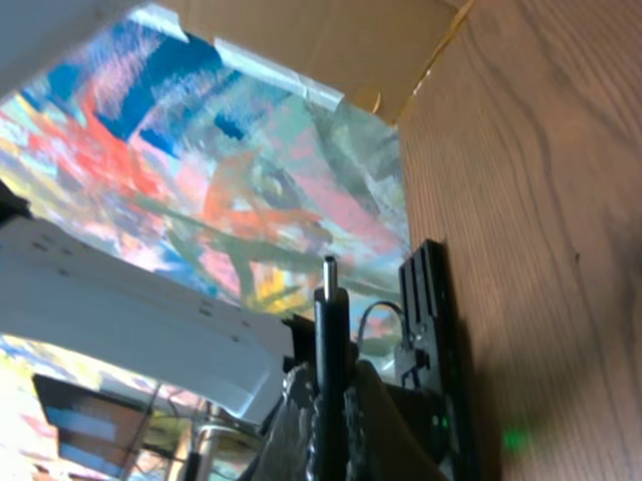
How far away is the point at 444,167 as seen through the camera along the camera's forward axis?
0.532m

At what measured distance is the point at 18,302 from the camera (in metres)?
0.234

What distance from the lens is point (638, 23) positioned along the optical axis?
322mm

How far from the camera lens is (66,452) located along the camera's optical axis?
1.771 metres

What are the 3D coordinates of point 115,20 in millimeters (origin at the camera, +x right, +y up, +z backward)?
(-99, 107, -208)

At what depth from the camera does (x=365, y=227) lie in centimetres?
96.2

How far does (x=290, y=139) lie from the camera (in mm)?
827

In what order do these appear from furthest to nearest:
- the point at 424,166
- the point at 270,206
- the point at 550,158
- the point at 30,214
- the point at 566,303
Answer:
the point at 270,206 → the point at 424,166 → the point at 550,158 → the point at 566,303 → the point at 30,214

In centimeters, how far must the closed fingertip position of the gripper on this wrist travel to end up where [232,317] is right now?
20.8

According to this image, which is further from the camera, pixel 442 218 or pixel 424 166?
pixel 424 166

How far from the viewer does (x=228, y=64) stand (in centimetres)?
73.2

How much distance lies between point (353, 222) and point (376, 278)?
180 millimetres

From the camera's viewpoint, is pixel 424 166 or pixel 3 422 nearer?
pixel 424 166

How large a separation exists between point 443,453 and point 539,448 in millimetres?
73

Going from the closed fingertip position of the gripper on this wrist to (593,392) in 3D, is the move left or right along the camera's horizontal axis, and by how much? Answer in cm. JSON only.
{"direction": "right", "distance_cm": 16.4}

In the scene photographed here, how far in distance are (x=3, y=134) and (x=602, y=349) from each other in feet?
3.420

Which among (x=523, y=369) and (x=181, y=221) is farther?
(x=181, y=221)

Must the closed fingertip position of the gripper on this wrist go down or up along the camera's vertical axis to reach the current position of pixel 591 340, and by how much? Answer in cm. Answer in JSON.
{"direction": "down", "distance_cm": 2.9}

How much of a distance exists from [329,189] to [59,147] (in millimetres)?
554

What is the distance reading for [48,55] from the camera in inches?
8.03

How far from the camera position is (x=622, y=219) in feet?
0.917

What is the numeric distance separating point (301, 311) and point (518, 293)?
2.822ft

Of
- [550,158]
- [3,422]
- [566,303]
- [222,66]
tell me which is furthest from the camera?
[3,422]

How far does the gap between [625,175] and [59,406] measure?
1.779 m

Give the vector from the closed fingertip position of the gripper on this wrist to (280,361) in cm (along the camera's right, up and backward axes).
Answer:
(-2.7, -4.6, -19.4)

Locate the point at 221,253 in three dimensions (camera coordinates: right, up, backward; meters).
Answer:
(-0.239, -0.030, -1.047)

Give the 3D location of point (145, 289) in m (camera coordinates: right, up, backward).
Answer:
(-0.109, -0.030, -0.270)
